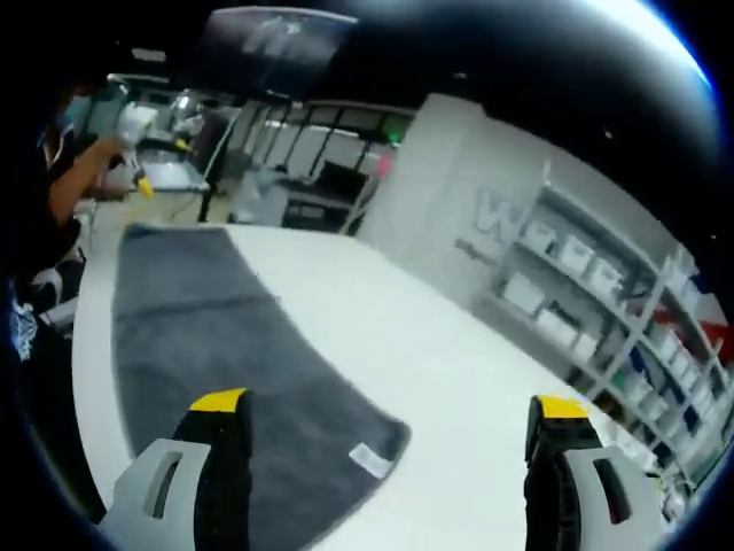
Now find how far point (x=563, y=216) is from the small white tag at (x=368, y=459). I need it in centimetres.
272.7 centimetres
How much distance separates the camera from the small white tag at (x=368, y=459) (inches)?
10.0 inches
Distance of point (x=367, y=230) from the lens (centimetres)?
294.8 centimetres
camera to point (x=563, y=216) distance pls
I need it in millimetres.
1944 millimetres
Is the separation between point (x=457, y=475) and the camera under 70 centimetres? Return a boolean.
True
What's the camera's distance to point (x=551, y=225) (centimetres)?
203.9 centimetres
